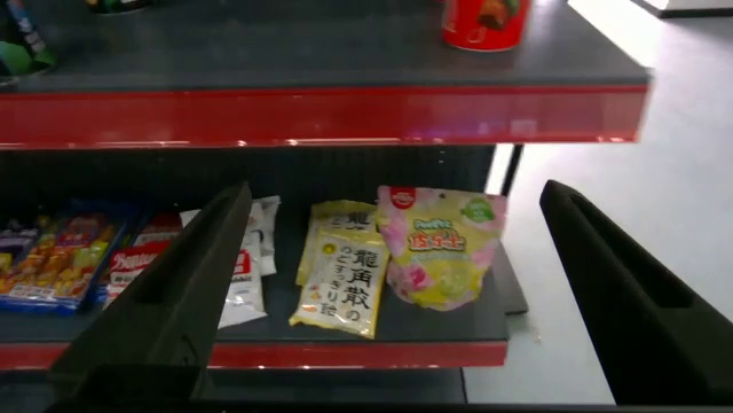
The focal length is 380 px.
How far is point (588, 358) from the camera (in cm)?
103.5
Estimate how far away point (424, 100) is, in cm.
26.5
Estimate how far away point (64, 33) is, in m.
0.363
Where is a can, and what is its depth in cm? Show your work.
Position in the image: (485, 23)
Opposite edges: (442, 25), (523, 25)
Span in pixels = 523 - 442 = 81 px
Physical span: about 6.2 cm
Depth = focal length * physical span / span in pixels = 380 * 6.2 / 81 = 29.1 cm
